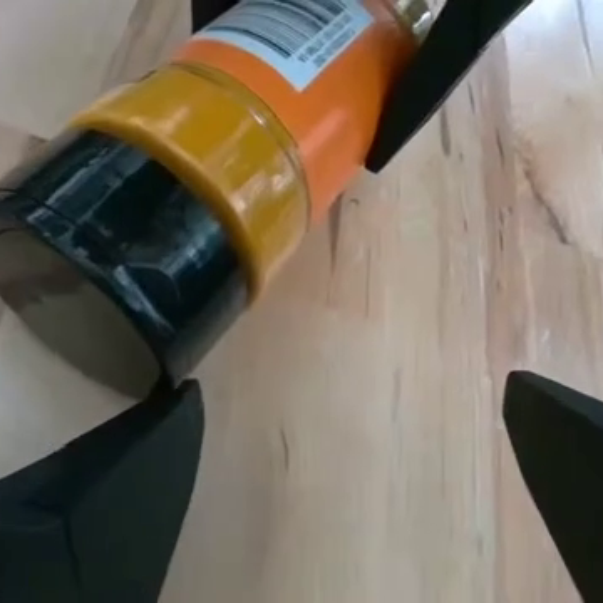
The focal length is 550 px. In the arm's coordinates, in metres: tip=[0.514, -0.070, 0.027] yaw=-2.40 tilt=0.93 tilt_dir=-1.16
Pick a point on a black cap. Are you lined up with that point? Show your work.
Black cap: pixel (87, 252)
Going straight down, the gripper lands at: (312, 428)
Gap right in the image ≈ -0.053 m
Gap up in the image ≈ 0.007 m
Image right, in the arm's axes = (cos(yaw), sin(yaw)) = (cos(-2.40), sin(-2.40)) = (-0.737, -0.675)
Image up, in the arm's axes = (-sin(yaw), cos(yaw)) = (0.675, -0.737)
Move = gap right · image right + gap up · image up = -0.053 · (-0.737, -0.675) + 0.007 · (0.675, -0.737) = (0.044, 0.031) m
Target = tip + move = (0.514, -0.070) + (0.044, 0.031) = (0.558, -0.039) m
Length of the move = √(0.044² + 0.031²) = 0.054 m
Lined up (within 0.02 m)? 0.054 ≥ 0.02, so no
